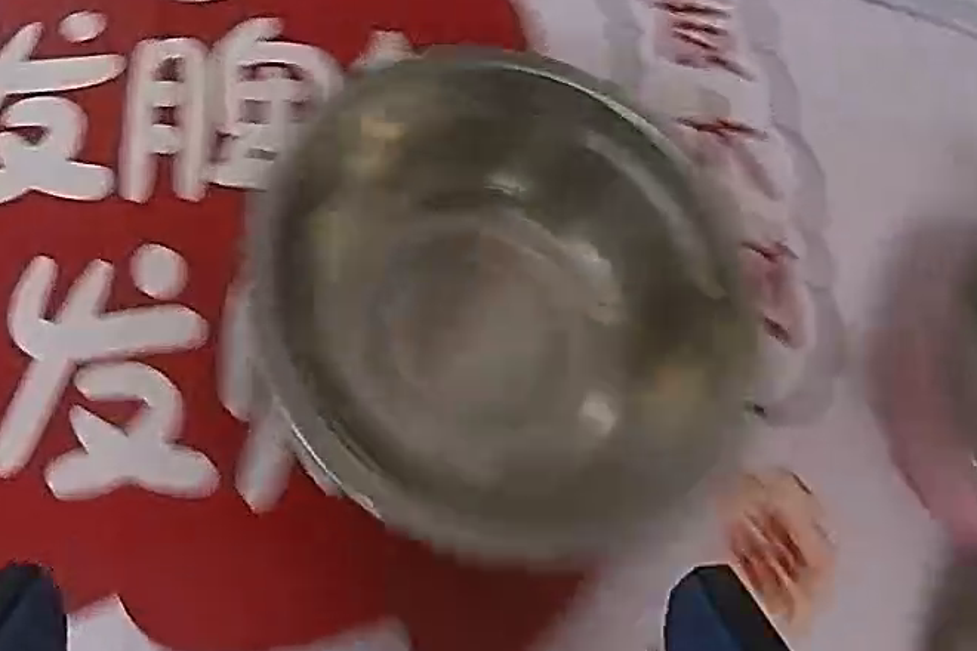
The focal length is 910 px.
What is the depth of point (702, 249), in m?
0.26
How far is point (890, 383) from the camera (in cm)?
31.2
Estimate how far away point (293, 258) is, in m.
0.24
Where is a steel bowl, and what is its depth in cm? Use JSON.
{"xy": [511, 299], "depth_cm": 28.9}
